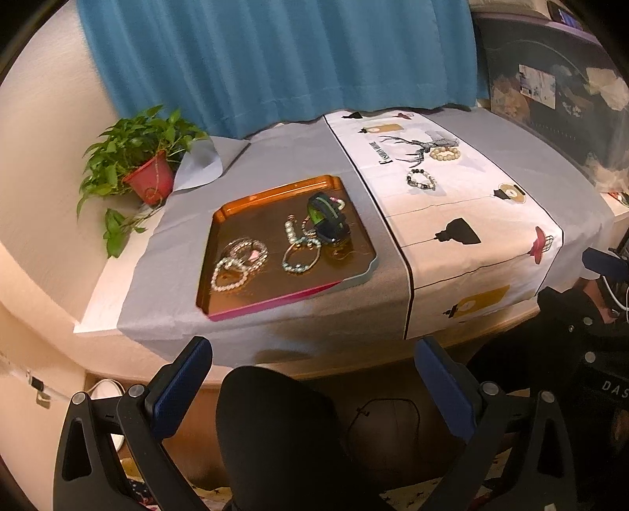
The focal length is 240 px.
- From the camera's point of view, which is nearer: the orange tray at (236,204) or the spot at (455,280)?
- The spot at (455,280).
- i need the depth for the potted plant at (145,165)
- 0.497 meters.
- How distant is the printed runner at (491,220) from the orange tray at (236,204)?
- 0.468 meters.
